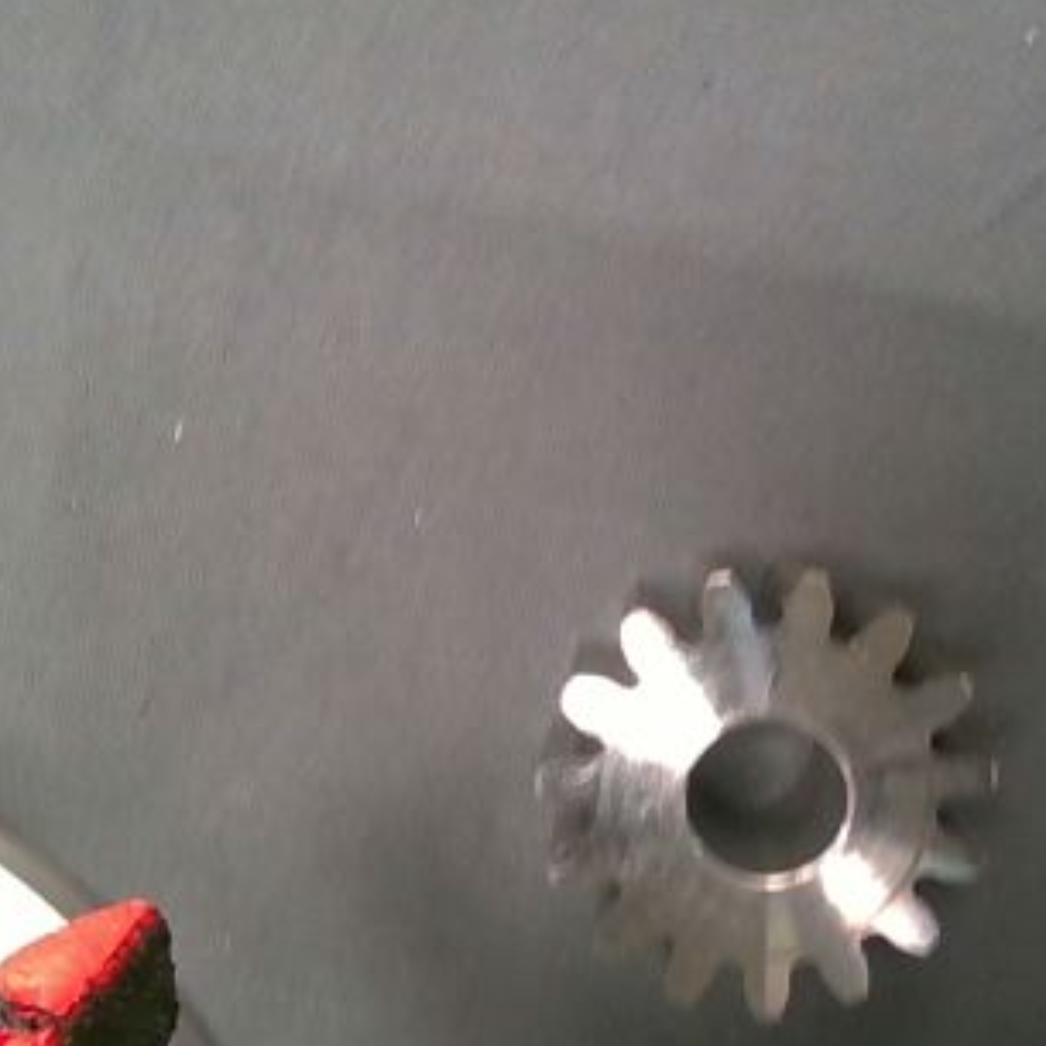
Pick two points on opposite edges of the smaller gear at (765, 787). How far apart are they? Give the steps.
Real size ≈ 3.8 cm
Opposite edges: (729, 964), (811, 571)
Size in the image = √((811 − 729)² + (964 − 571)²) = 401 px
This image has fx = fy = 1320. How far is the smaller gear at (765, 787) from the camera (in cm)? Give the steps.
Depth = focal length × real size ÷ size in the image = 1320 × 3.8 ÷ 401 = 12.5 cm
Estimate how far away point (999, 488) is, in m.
0.143
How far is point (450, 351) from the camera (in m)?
0.140
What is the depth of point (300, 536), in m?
0.143
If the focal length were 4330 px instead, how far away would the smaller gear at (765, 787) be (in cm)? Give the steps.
Depth = focal length × real size ÷ size in the image = 4330 × 3.8 ÷ 401 = 41.0 cm
